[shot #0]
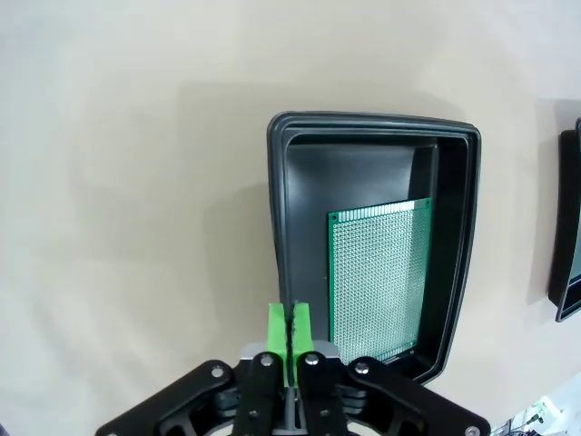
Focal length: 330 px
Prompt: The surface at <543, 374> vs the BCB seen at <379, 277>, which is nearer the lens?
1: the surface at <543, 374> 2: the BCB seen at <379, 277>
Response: 2

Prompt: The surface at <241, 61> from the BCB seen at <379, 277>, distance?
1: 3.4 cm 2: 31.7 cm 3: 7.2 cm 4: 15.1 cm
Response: 4

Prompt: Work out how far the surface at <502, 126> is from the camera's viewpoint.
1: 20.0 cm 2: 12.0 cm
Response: 1

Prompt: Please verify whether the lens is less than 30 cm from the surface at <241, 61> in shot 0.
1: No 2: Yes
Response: 2

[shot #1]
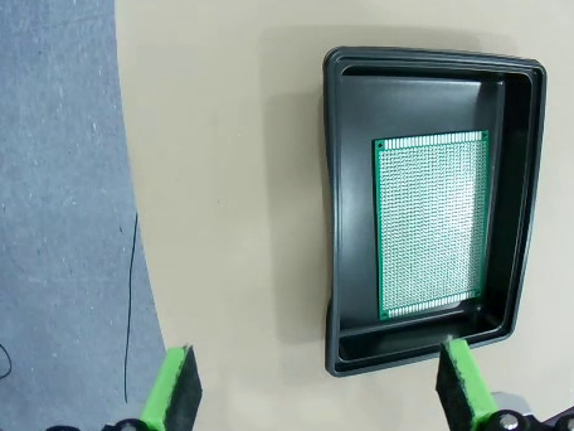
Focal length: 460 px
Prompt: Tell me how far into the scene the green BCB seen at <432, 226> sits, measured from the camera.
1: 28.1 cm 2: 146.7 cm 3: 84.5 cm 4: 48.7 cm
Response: 1

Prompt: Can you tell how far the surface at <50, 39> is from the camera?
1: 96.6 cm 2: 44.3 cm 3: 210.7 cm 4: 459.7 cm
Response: 1

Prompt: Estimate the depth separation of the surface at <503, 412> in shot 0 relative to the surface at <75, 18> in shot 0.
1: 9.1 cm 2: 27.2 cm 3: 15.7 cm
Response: 3

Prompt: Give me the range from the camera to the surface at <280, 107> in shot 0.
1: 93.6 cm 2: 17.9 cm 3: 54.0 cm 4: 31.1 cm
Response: 2

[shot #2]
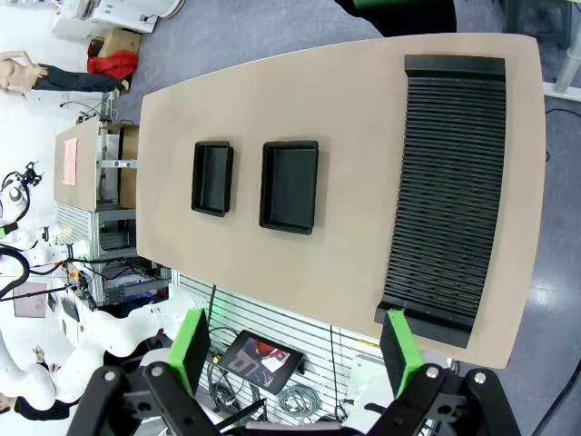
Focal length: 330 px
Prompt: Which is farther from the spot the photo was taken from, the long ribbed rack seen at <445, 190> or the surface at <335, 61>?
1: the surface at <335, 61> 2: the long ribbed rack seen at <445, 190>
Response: 1

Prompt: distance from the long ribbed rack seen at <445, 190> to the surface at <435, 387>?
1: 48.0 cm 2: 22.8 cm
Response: 1

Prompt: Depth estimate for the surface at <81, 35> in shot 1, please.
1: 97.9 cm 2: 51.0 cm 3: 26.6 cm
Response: 1

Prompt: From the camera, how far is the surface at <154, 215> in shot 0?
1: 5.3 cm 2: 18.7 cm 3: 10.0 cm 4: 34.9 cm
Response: 2

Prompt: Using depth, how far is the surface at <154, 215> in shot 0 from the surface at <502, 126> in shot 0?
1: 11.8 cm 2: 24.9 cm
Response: 2

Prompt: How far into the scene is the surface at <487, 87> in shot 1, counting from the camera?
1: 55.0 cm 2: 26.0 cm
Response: 2

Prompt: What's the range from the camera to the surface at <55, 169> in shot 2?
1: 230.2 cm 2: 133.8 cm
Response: 1

